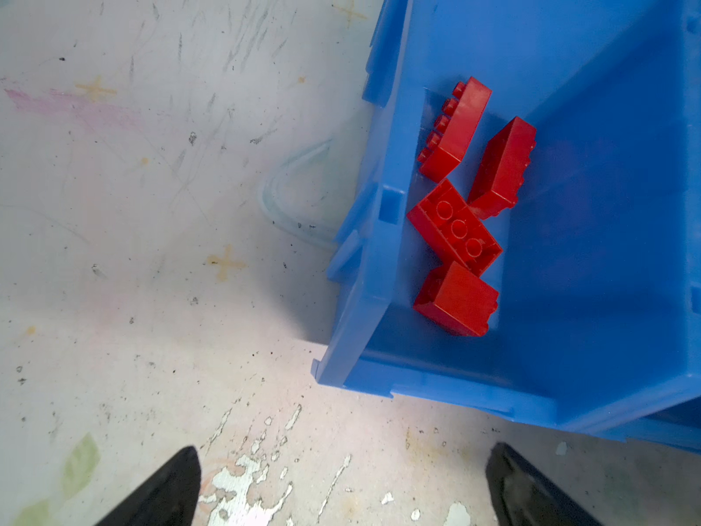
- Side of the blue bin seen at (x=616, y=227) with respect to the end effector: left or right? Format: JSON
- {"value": "right"}
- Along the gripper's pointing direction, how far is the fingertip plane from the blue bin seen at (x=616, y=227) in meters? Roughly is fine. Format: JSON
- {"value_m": 0.10}
